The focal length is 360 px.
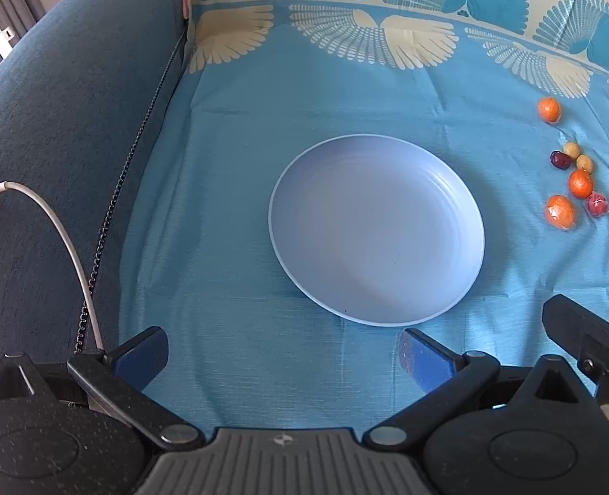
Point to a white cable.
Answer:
(62, 231)

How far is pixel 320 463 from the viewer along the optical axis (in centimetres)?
5.4

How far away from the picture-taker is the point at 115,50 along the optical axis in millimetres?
295

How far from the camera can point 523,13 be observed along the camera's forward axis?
1.441 feet

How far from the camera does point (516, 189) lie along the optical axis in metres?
0.350

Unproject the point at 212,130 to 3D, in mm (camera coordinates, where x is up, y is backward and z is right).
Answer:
(131, -373, -102)

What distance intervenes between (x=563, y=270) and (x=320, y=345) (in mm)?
268

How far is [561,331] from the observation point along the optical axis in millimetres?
104

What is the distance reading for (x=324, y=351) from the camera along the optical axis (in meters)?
0.274

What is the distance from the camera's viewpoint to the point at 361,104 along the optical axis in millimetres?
403

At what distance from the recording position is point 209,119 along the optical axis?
381 millimetres

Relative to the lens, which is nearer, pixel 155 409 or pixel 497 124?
pixel 155 409

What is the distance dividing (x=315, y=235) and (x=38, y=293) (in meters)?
0.229

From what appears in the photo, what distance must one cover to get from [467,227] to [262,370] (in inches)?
8.78

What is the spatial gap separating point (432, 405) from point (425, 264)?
0.803 ft

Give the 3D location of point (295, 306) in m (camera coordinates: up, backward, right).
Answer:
(-0.049, -0.290, -0.007)

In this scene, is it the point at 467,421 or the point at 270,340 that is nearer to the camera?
the point at 467,421

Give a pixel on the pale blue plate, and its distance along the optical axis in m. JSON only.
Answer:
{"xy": [440, 194], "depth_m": 0.334}
